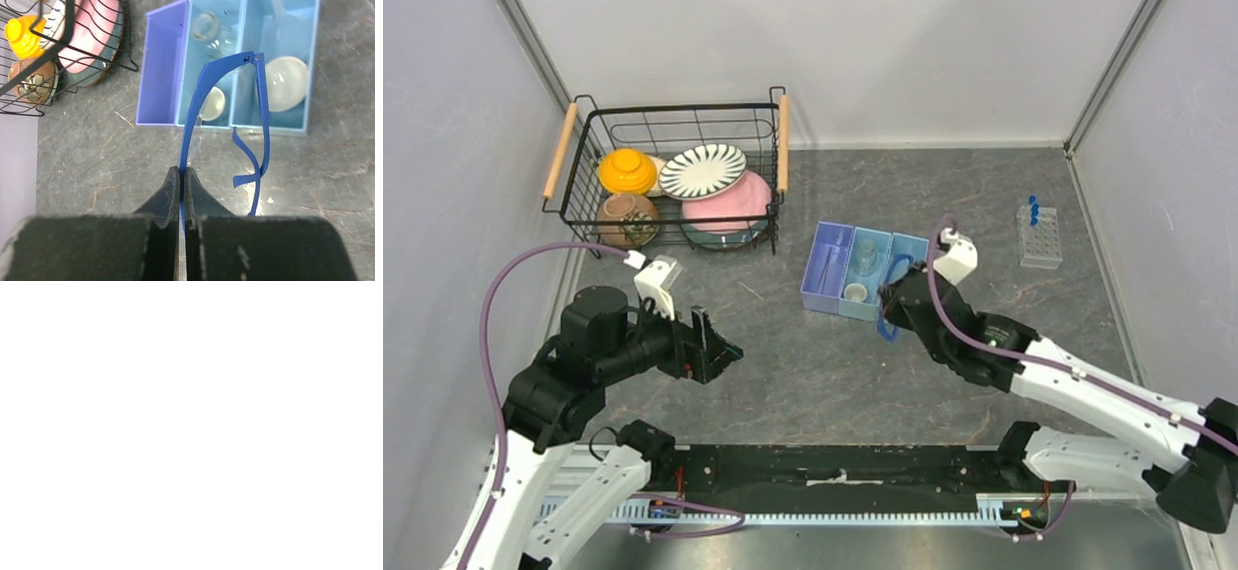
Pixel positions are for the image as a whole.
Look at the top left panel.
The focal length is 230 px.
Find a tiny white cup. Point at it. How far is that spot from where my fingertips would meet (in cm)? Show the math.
Where the fingertips would meet: pixel (183, 172), depth ≈ 14.9 cm
Tiny white cup: pixel (212, 102), depth ≈ 30.5 cm
Ahead = object depth - fingertip depth = 30.5 - 14.9 = 15.6 cm
Right of the fingertips ≈ 3.6 cm
Down from the fingertips ≈ -7.2 cm
Straight-line distance = sqrt(ahead^2 + right^2 + down^2) = sqrt(15.6^2 + 3.6^2 + (-7.2)^2) = 17.6 cm
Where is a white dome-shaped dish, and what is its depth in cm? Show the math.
Location: (285, 82)
Edge pixels: (285, 55), (290, 108)
Size in pixels = sqrt((290 - 285)^2 + (108 - 55)^2) = 53 px
True size ≈ 6.2 cm
Depth = focal length * true size / size in pixels = 230 * 6.2 / 53 = 26.9 cm
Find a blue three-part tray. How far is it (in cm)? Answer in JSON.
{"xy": [161, 70], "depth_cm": 36.7}
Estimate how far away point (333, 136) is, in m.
0.256
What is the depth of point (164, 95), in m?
0.375
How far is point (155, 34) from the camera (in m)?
0.351
